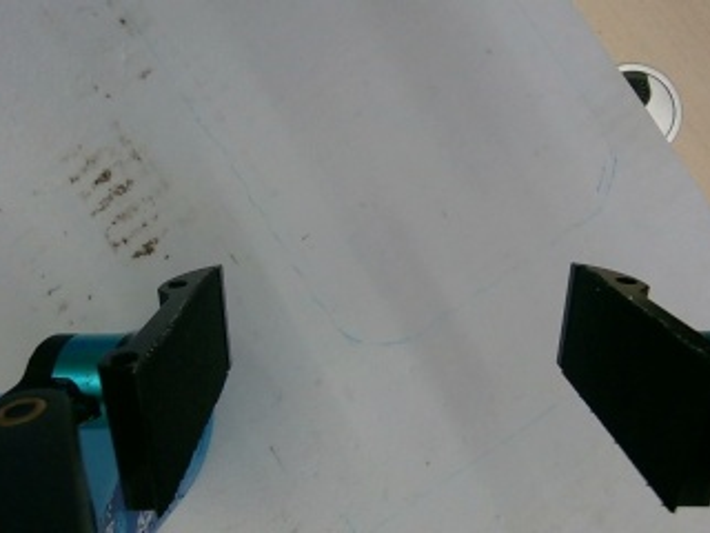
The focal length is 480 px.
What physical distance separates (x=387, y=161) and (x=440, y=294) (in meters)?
0.08

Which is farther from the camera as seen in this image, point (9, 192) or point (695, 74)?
point (695, 74)

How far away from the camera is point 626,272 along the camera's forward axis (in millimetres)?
257

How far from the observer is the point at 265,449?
251 millimetres

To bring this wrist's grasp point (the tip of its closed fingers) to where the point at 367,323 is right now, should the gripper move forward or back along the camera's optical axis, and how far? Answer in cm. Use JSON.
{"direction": "forward", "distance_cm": 14.1}

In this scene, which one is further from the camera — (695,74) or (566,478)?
(695,74)

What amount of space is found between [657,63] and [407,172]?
165 mm

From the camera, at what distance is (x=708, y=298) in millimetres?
258

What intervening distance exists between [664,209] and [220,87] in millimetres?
245

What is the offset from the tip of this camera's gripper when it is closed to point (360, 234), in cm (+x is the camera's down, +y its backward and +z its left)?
(-2.5, -14.3, 0.3)

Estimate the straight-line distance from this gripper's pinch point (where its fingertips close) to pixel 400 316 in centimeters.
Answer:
14.4

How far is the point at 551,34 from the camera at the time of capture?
0.26m

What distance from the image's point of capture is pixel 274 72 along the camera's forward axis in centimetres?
25.7

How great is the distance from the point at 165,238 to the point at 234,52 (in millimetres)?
107

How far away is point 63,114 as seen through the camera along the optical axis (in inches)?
10.02

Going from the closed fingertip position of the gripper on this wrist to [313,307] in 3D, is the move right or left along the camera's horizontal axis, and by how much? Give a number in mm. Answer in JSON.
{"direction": "left", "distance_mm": 28}

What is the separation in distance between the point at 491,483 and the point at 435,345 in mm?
78

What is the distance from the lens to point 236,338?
25.2 cm

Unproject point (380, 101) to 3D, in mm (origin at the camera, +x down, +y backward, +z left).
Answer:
(-88, -257, -13)

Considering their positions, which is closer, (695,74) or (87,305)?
(87,305)

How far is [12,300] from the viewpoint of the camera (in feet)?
0.82

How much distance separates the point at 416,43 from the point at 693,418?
0.776 ft

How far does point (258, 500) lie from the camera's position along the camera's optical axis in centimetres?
25.0

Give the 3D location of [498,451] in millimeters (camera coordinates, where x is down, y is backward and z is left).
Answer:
(97, -253, -75)

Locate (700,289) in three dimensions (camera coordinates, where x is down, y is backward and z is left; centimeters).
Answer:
(1.2, -25.8, -18.2)
